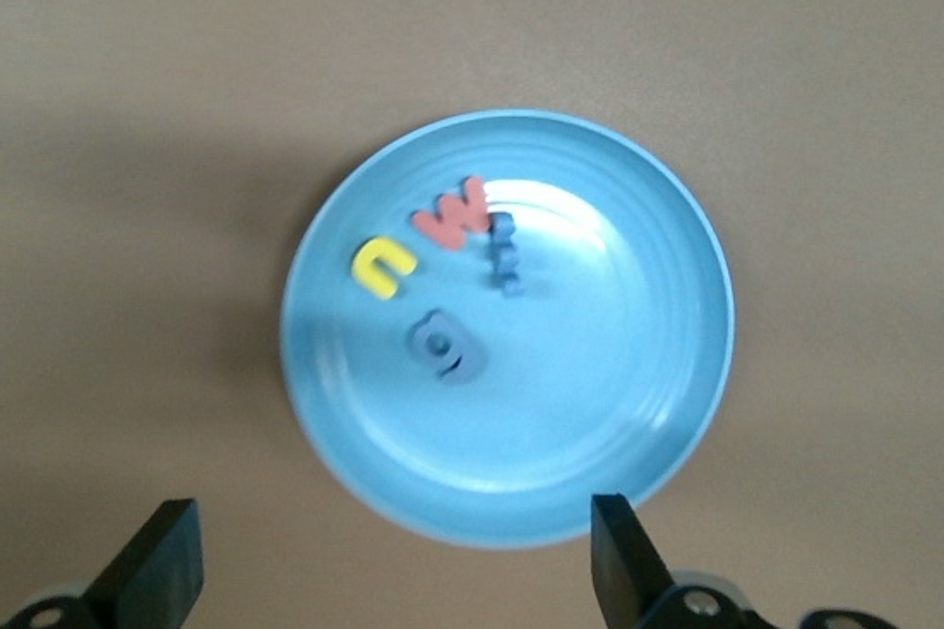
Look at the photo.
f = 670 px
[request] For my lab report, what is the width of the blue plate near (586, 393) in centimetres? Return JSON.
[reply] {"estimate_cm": 19.8}
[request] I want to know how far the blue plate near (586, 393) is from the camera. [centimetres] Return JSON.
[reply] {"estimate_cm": 31.3}
